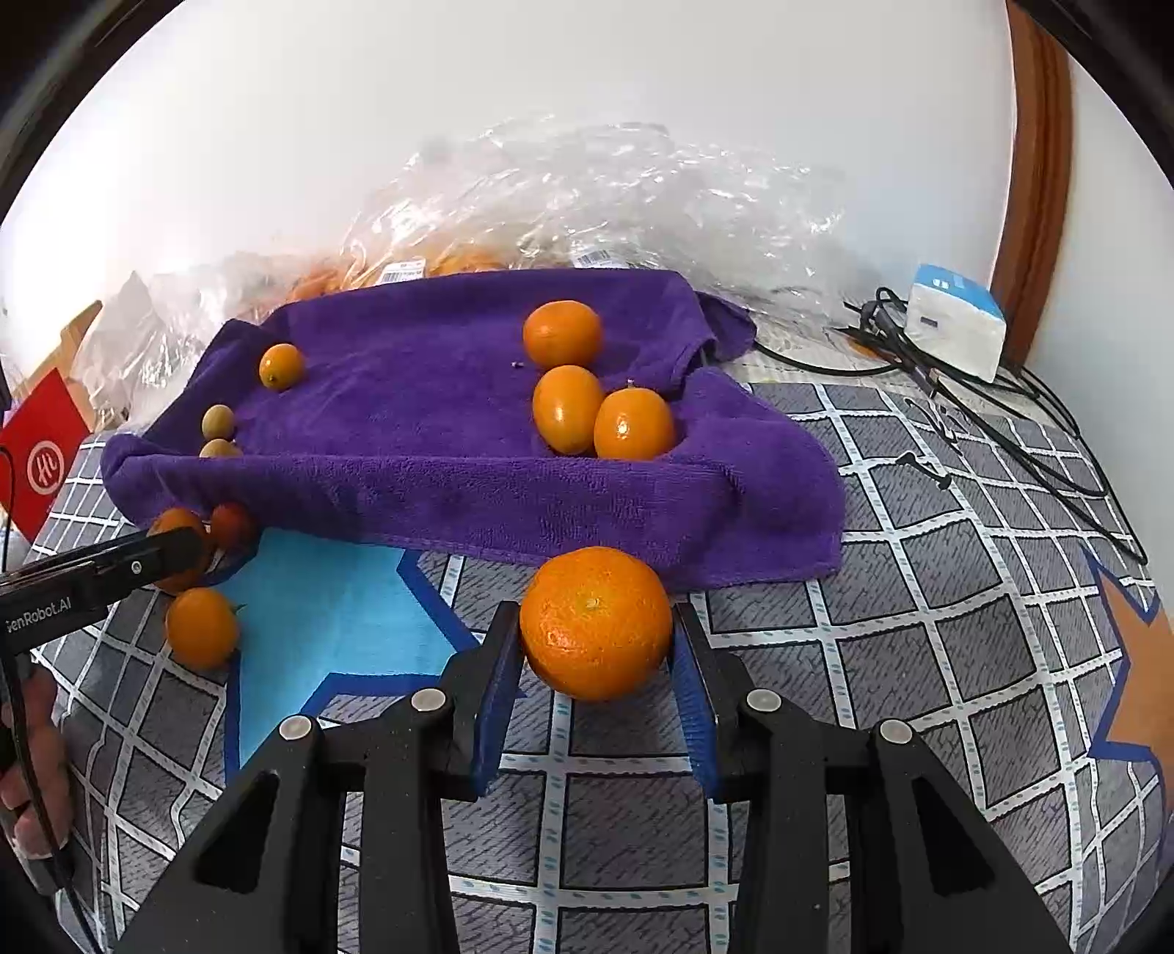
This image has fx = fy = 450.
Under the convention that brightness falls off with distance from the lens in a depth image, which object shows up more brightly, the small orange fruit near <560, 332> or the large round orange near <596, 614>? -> the large round orange
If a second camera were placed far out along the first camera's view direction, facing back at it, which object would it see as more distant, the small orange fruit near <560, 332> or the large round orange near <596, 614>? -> the large round orange
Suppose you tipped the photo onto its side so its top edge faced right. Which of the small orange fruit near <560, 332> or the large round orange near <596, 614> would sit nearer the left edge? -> the large round orange
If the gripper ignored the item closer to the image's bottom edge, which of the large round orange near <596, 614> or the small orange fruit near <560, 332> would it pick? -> the small orange fruit
